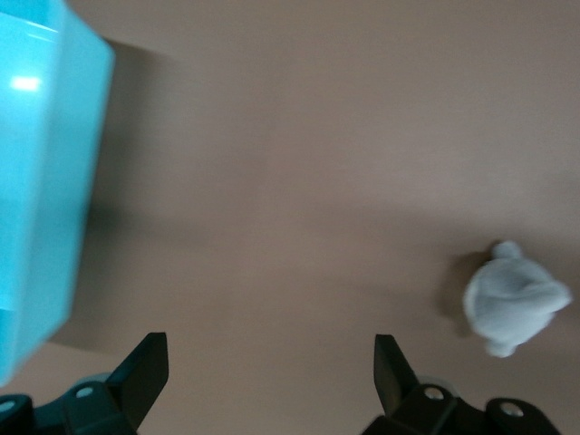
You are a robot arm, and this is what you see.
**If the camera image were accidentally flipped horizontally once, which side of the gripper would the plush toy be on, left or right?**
Left.

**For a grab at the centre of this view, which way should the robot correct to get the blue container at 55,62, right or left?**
Left.

